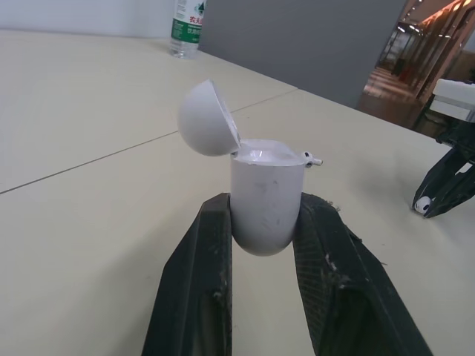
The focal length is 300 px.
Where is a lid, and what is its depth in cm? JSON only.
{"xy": [206, 126], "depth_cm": 7.6}
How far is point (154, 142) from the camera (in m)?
0.288
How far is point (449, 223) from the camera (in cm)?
29.9
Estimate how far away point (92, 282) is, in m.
0.148
